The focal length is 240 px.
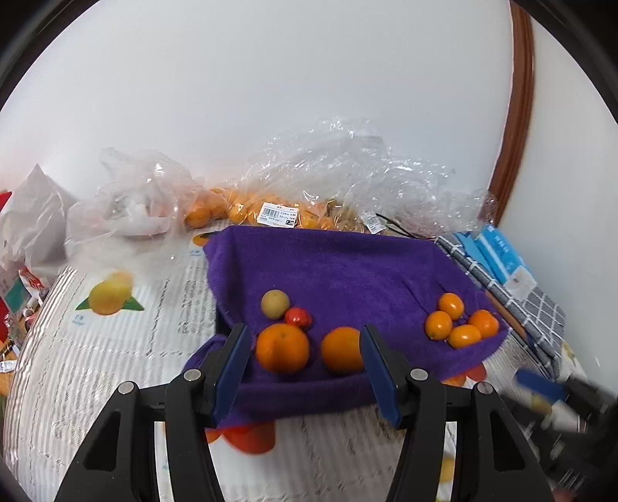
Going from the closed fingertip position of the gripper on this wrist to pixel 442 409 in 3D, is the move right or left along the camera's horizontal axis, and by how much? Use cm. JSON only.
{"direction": "right", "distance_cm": 4.3}

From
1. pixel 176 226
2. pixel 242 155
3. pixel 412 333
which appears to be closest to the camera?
pixel 176 226

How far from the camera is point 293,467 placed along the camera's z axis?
11.8 cm

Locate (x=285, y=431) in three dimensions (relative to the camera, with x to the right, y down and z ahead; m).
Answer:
(-0.014, 0.117, 0.141)

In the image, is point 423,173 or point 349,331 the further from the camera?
point 423,173

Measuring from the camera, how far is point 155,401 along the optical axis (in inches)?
2.48

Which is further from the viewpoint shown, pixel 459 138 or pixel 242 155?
pixel 459 138

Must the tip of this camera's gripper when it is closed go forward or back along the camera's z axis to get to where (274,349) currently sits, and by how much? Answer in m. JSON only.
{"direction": "forward", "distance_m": 0.031}

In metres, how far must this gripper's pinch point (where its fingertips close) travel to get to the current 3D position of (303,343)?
0.05

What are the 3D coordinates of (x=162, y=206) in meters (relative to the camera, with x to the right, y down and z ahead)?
(-0.148, -0.064, 0.209)

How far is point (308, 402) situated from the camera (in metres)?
0.14

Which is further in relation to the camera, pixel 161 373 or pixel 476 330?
pixel 476 330

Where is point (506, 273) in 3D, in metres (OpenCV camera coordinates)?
(0.359, 0.010, 0.309)

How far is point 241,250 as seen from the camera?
27.0 cm

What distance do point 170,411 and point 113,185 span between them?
24.4cm

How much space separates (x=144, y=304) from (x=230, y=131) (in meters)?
0.31

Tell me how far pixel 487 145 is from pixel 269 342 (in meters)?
0.74

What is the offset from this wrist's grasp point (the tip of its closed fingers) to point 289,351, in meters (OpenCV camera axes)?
(-0.011, 0.026, 0.032)

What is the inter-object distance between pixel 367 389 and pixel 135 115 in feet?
1.69

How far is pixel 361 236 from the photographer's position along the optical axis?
0.33 m

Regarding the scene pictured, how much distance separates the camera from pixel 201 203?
332mm

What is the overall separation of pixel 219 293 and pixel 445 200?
567 mm

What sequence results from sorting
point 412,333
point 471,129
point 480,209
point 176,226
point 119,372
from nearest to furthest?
point 119,372 → point 176,226 → point 412,333 → point 471,129 → point 480,209

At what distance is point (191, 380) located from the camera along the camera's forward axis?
0.07 metres

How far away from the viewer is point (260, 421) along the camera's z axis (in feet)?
0.46

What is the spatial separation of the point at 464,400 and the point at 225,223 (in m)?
0.37

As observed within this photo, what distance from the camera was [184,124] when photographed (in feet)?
1.04
